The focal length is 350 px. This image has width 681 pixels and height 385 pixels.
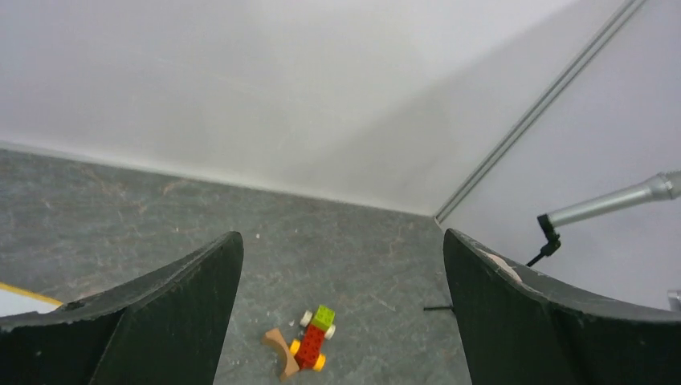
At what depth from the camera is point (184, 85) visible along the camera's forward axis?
648 millimetres

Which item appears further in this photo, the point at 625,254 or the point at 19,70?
the point at 625,254

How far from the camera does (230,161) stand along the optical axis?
0.80 metres

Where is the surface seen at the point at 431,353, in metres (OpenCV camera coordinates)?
(0.181, 0.336, 0.728)

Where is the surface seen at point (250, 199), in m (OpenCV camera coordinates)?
(-0.219, 0.013, 0.802)

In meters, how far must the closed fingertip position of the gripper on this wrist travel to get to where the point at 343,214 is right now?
0.78

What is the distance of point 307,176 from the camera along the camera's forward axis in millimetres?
896

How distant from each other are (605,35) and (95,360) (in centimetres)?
111.6

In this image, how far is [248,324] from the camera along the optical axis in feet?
1.91

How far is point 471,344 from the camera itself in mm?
116

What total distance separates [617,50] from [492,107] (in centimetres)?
29.7

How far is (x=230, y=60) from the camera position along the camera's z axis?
0.64 metres

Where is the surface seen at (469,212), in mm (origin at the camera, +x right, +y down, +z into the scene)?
(392, 61, 1100)

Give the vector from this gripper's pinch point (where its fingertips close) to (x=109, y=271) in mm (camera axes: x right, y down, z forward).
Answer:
(-365, 102, 385)

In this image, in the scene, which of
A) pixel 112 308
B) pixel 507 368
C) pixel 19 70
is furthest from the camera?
pixel 19 70

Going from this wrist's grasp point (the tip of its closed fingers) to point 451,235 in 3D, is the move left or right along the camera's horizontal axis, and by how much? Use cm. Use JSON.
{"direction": "right", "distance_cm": 4.3}

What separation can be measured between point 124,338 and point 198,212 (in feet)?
2.24

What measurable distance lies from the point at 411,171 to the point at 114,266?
0.74 meters

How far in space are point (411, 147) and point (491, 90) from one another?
245 millimetres

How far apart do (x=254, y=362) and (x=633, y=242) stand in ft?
2.62

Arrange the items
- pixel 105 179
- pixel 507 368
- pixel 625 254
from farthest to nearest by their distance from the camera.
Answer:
1. pixel 625 254
2. pixel 105 179
3. pixel 507 368

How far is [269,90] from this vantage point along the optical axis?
2.315ft

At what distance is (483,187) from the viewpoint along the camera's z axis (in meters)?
1.07

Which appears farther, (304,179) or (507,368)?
(304,179)

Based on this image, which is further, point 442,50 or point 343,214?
point 343,214

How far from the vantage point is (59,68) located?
569mm

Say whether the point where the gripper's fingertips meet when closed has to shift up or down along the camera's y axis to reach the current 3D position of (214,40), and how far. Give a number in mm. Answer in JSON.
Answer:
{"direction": "up", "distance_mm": 290}
